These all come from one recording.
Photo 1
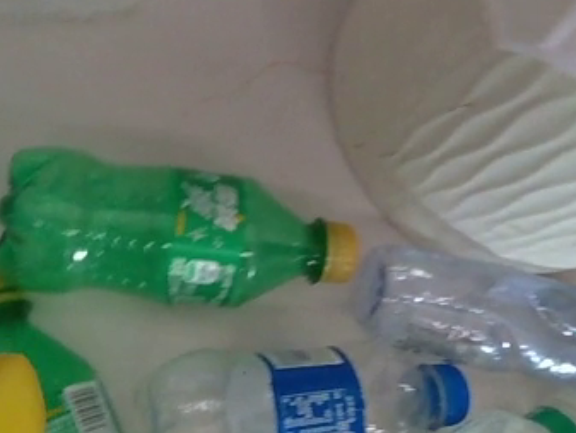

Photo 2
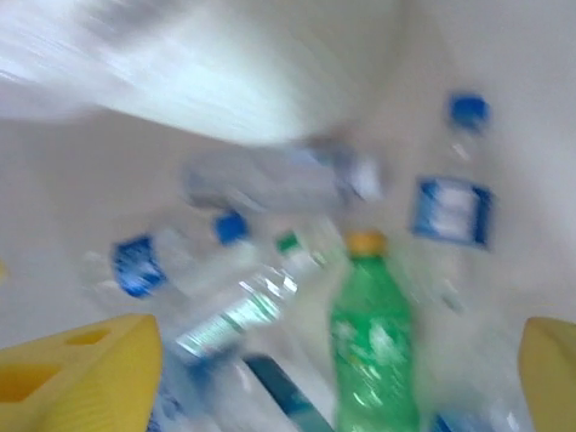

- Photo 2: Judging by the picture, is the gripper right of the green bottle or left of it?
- Left.
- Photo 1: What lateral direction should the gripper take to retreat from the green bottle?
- Right.
